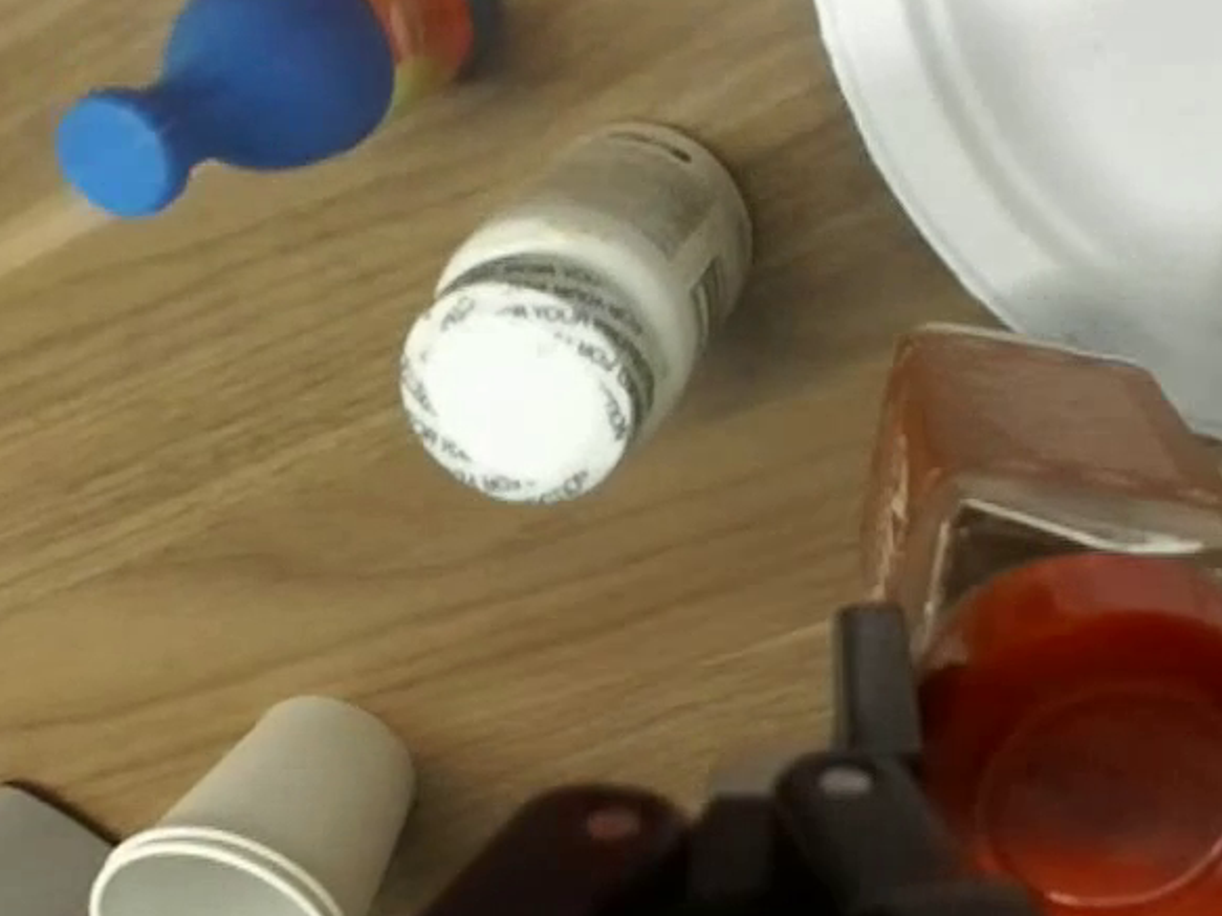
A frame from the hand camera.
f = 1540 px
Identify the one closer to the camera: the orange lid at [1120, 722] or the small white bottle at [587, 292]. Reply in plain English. The nearer to the camera, of the orange lid at [1120, 722] and the small white bottle at [587, 292], is the orange lid.
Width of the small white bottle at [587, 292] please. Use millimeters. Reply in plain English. The width of the small white bottle at [587, 292] is 43mm.
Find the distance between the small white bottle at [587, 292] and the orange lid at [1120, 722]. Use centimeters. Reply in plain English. Going straight from the small white bottle at [587, 292] to the orange lid at [1120, 722] covers 12.9cm.
